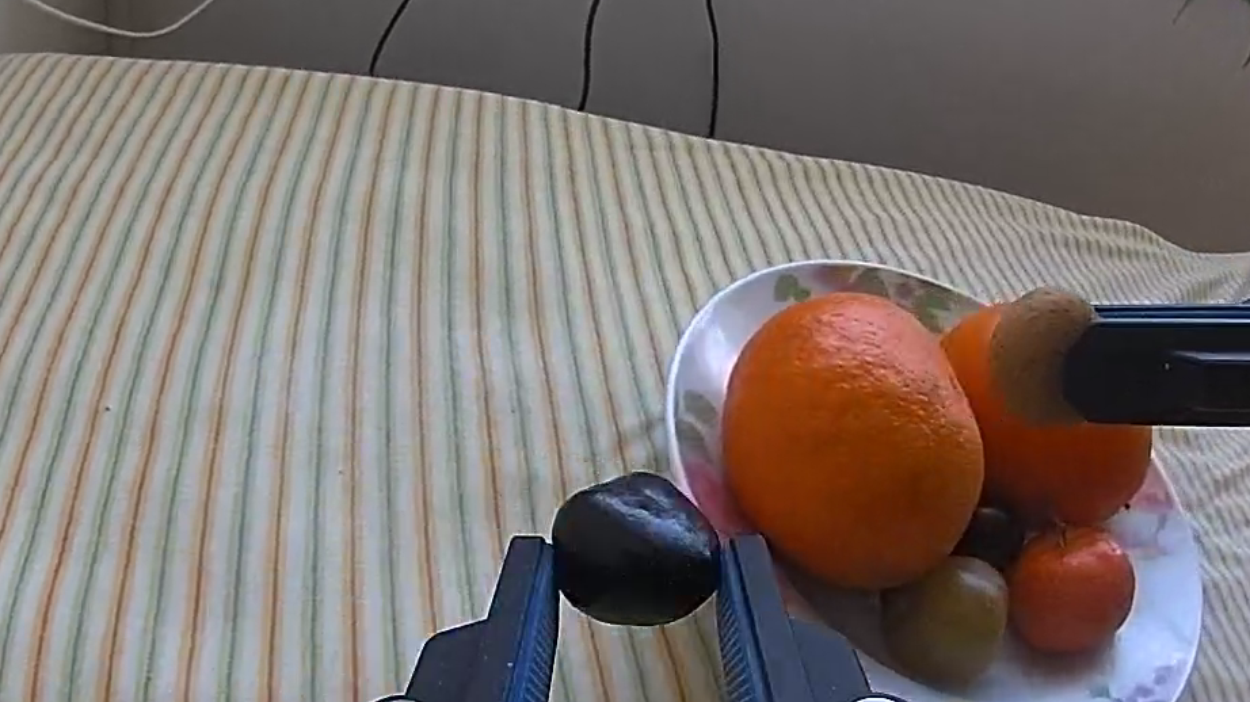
* **object width the small orange at <853, 458>:** 2 in.
* **distance from camera to the dark fruit at <635, 544>:** 5 in.
* **farther item, the striped cloth vs the small orange at <853, 458>:** The striped cloth.
